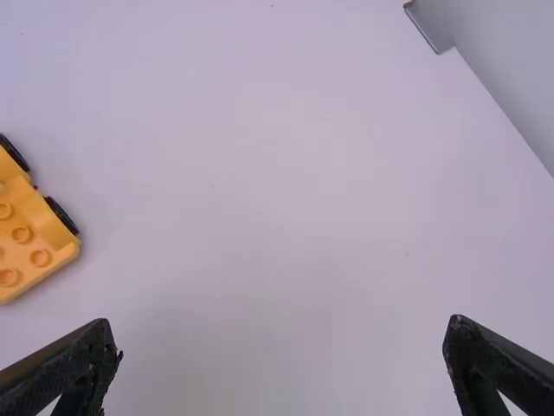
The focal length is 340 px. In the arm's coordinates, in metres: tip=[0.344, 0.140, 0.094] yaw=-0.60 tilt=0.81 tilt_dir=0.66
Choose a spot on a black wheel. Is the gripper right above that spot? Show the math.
Black wheel: at (50, 201)
Going straight down, the gripper lands at: (219, 327)
Offset right in the image: about -0.100 m
Offset up in the image: about 0.067 m
Image right, in the arm's axes = (cos(yaw), sin(yaw)) = (cos(-0.60), sin(-0.60)) = (0.825, -0.565)
Image up, in the arm's axes = (-sin(yaw), cos(yaw)) = (0.565, 0.825)
Move = offset right * image right + offset up * image up = -0.100 * (0.825, -0.565) + 0.067 * (0.565, 0.825) = (-0.045, 0.112) m
New position = tip + move = (0.344, 0.140) + (-0.045, 0.112) = (0.299, 0.252) m
Length of the move = sqrt((-0.045)^2 + 0.112^2) = 0.121 m
Lined up (within 0.02 m)? 0.121 >= 0.02, so no
